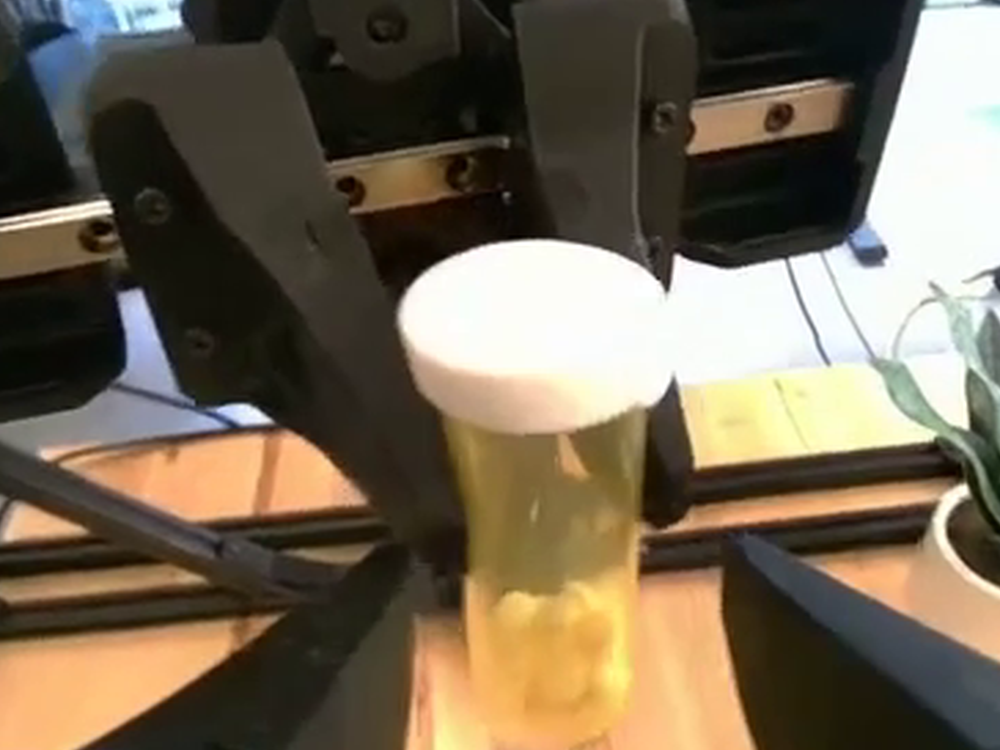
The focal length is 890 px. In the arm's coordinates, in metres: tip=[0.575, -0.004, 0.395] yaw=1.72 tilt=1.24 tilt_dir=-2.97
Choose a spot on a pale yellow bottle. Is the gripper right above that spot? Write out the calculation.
Pale yellow bottle: at (531, 314)
Spot straight below the gripper: (583, 577)
Gap right in the image: about -0.005 m
Gap up in the image: about 0.003 m
Image right, in the arm's axes = (cos(yaw), sin(yaw)) = (cos(1.72), sin(1.72)) = (-0.149, 0.989)
Image up, in the arm's axes = (-sin(yaw), cos(yaw)) = (-0.989, -0.149)
Move = gap right * image right + gap up * image up = -0.005 * (-0.149, 0.989) + 0.003 * (-0.989, -0.149) = (-0.002, -0.005) m
Target = tip + move = (0.575, -0.004) + (-0.002, -0.005) = (0.573, -0.009) m
Distance to move = sqrt((-0.002)^2 + (-0.005)^2) = 0.005 m
Lined up (within 0.02 m)? 0.005 < 0.02, so yes
